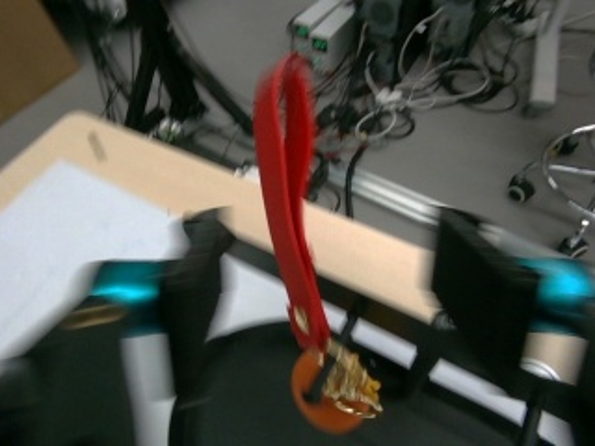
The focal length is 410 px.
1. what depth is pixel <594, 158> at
45.8 inches
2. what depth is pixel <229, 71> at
65.1 inches
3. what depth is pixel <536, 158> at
47.7 inches
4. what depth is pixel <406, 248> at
14.6 inches
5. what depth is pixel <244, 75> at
64.2 inches
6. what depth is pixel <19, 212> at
18.1 inches
